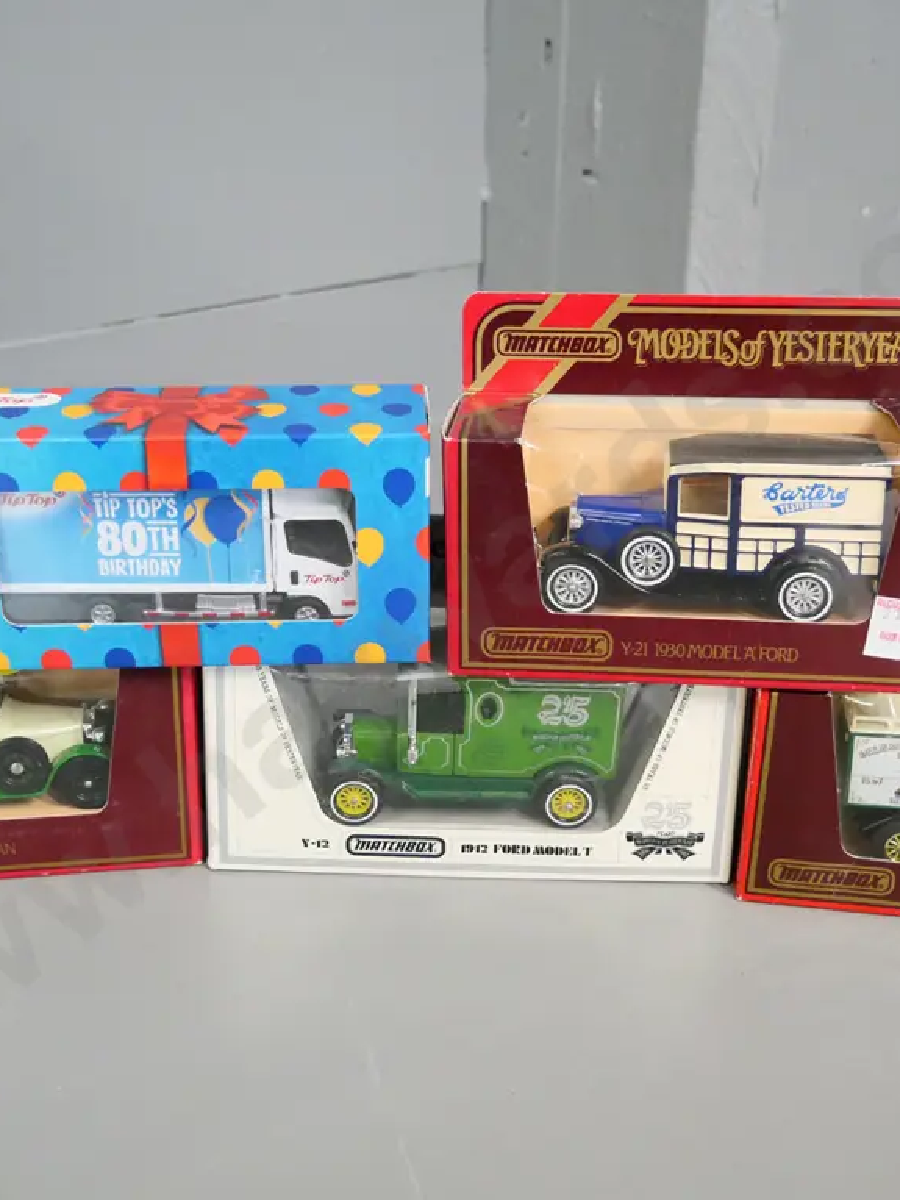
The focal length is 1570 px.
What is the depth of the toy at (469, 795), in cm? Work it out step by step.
Opposite edges: (204, 764), (737, 781)
Physical size ≈ 17.1 cm
Apparent size = sqrt((737 - 204)^2 + (781 - 764)^2) = 533 px
Depth = focal length * physical size / apparent size = 1570 * 17.1 / 533 = 50.4 cm
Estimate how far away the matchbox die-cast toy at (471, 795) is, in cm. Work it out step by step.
Opposite edges: (205, 765), (737, 782)
Physical size ≈ 17.0 cm
Apparent size = sqrt((737 - 205)^2 + (782 - 765)^2) = 532 px
Depth = focal length * physical size / apparent size = 1570 * 17.0 / 532 = 50.2 cm
